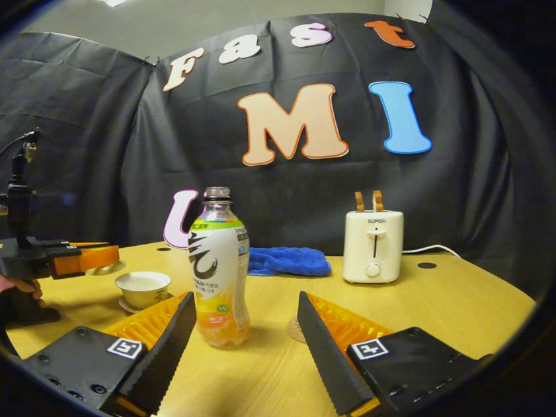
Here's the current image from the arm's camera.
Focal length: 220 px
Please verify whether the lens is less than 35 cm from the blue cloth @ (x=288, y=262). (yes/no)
no
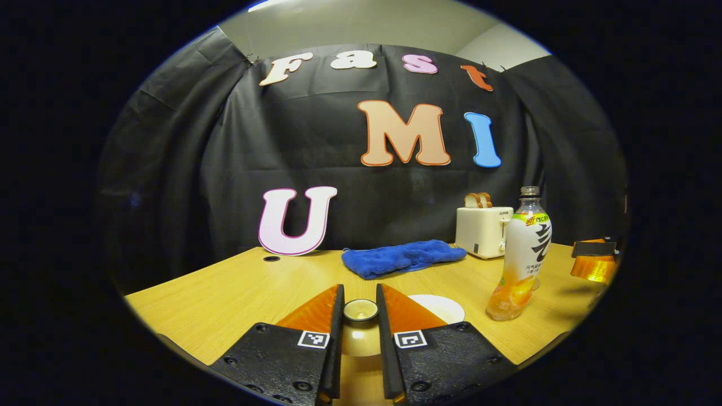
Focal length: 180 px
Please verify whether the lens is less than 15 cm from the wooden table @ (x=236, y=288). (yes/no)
no
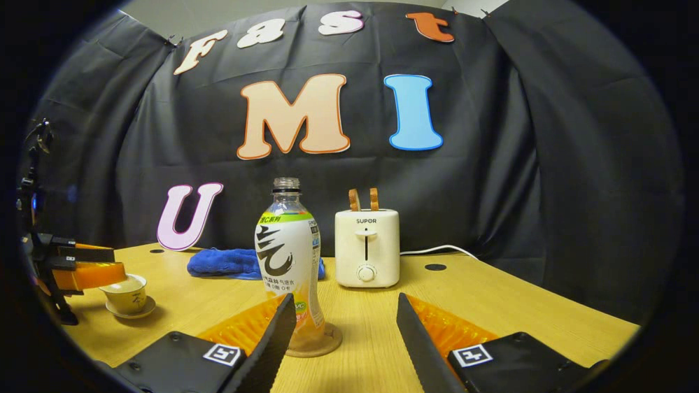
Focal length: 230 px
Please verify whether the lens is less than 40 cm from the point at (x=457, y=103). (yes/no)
no
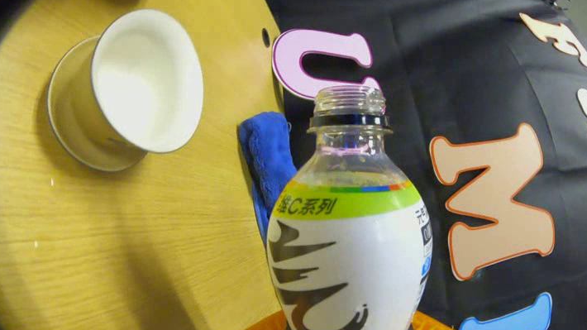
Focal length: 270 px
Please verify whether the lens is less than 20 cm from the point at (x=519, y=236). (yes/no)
no
